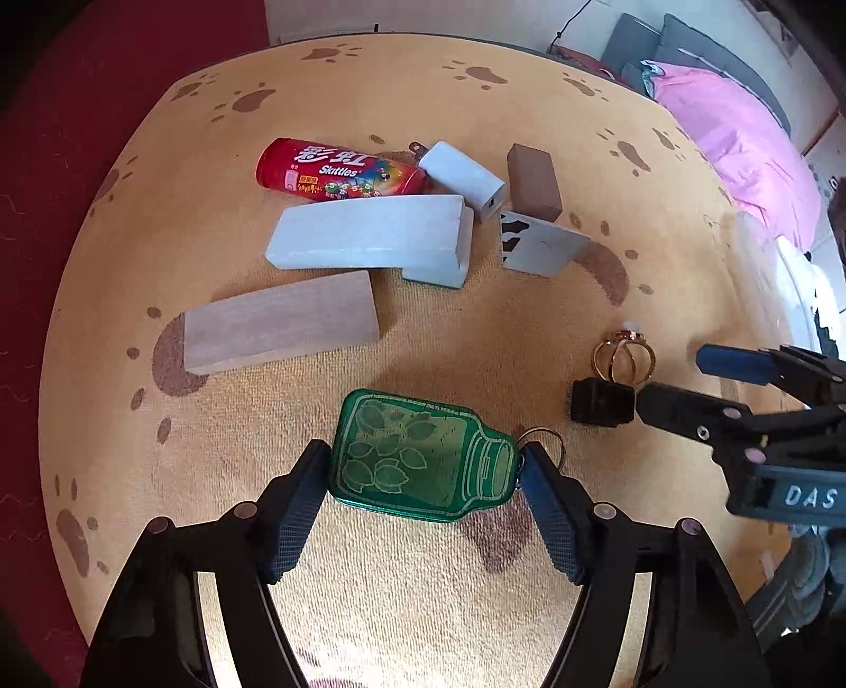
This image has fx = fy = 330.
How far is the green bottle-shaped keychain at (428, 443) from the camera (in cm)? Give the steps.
Real size ≈ 4.0 cm
Edge pixels: (414, 518), (436, 402)
Size in pixels = √((436 - 414)² + (518 - 402)²) = 118 px
Distance from the camera = focal length × real size / size in pixels = 330 × 4.0 / 118 = 11.2 cm
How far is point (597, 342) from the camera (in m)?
0.16
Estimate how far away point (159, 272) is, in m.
0.14
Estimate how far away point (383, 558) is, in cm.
11.8
